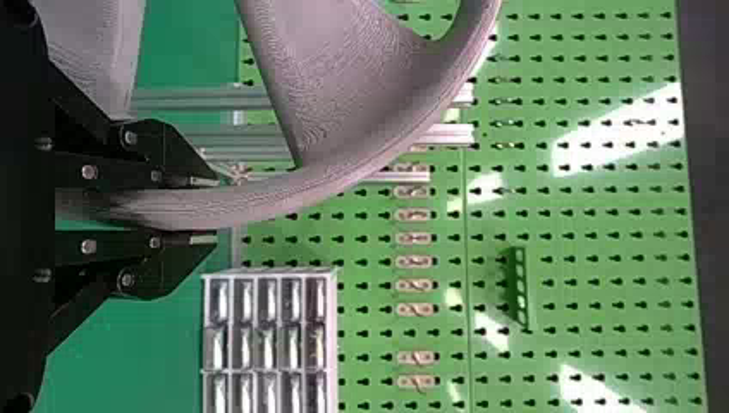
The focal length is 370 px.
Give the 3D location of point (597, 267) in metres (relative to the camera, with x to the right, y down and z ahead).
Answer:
(0.492, 0.123, 0.785)

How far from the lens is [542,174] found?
0.801 meters

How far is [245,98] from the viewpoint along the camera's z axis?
1.274 ft

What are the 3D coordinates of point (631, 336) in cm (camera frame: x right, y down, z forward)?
(55.7, 26.6, 77.0)

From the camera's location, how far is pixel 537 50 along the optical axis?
2.697 feet

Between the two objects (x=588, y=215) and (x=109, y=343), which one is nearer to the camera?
(x=109, y=343)

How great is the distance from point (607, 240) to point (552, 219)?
126 mm

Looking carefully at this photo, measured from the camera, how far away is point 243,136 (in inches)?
15.31

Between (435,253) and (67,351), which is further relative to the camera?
(435,253)

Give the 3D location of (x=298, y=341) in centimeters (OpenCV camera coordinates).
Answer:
(-11.3, 21.9, 61.7)

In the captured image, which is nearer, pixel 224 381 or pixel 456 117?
pixel 224 381

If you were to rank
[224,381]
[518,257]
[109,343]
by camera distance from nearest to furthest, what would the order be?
[109,343], [224,381], [518,257]

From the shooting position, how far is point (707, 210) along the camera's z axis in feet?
2.863

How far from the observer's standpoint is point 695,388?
75.7cm

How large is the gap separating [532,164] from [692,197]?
42.4 centimetres

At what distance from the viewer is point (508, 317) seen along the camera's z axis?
2.546 ft

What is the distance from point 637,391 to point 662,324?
15.0cm

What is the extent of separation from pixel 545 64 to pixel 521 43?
7.1 centimetres

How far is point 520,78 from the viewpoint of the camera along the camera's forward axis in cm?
81.8

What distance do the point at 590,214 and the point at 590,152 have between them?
135mm

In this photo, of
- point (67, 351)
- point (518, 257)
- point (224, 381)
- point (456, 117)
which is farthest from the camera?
point (456, 117)

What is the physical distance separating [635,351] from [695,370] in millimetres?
124

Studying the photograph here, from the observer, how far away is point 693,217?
869 millimetres
